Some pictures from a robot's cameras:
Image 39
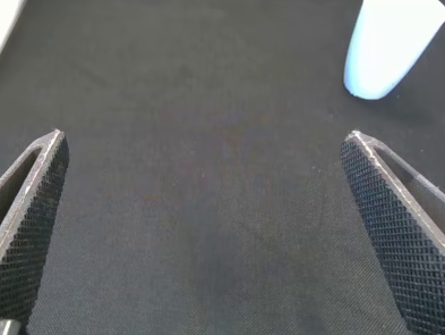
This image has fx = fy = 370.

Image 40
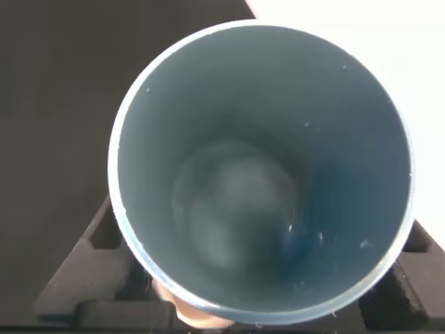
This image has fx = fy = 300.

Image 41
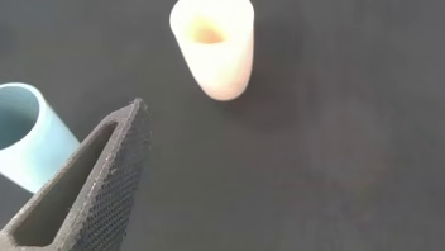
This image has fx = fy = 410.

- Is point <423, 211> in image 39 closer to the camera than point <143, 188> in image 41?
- yes
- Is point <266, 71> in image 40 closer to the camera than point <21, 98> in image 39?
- yes
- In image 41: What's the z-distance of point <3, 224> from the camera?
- 16.9 inches
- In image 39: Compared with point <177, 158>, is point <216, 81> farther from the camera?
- yes
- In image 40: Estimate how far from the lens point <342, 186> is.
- 4.0 inches
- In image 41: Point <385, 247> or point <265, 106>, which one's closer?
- point <385, 247>
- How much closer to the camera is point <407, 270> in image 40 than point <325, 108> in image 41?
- 14.8 inches
